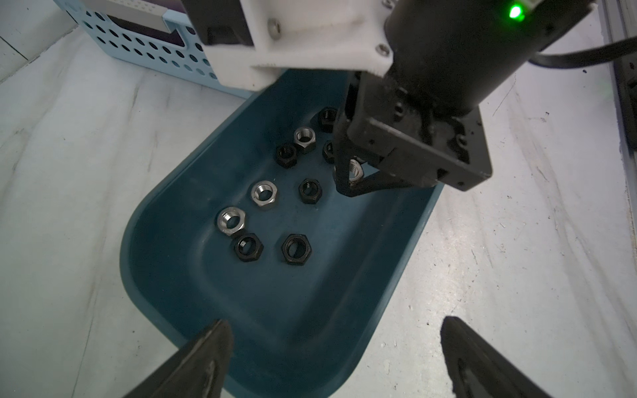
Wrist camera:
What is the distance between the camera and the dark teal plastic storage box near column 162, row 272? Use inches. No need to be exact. Close to 6 in.
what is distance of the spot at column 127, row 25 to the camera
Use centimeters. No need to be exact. Its depth is about 20 cm.
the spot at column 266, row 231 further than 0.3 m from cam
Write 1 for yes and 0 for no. 0
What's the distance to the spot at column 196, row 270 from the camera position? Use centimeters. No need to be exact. Roughly 18 cm.
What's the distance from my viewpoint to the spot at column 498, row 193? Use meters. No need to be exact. That's 0.24 m.
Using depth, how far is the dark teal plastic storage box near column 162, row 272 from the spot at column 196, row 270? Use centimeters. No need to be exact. Looks like 3 cm.
